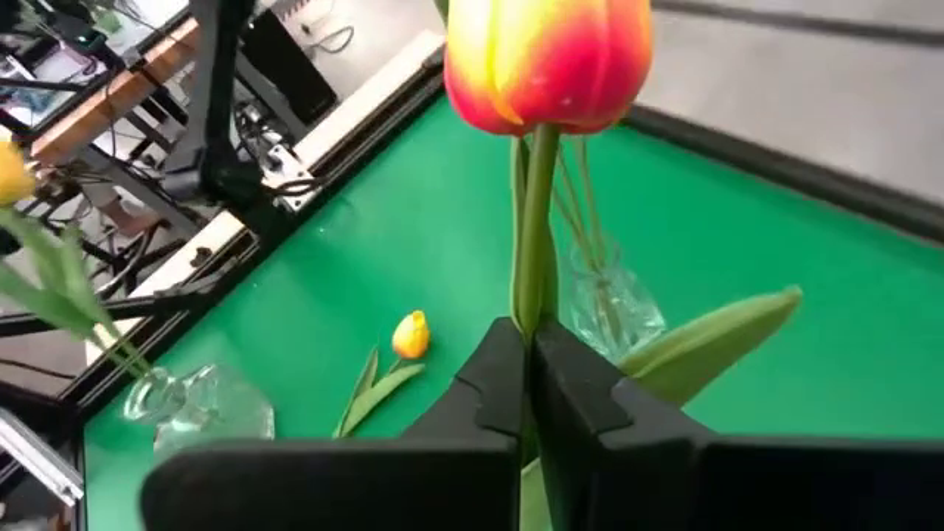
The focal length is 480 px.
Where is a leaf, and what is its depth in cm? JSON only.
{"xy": [369, 400], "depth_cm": 46.3}
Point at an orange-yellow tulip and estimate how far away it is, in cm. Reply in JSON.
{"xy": [549, 58], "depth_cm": 8.6}
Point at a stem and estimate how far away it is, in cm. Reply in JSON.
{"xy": [533, 255], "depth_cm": 9.8}
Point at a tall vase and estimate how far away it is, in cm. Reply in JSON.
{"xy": [204, 406], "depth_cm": 43.7}
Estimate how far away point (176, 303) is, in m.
0.65
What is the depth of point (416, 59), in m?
0.81
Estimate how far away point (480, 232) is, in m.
0.54
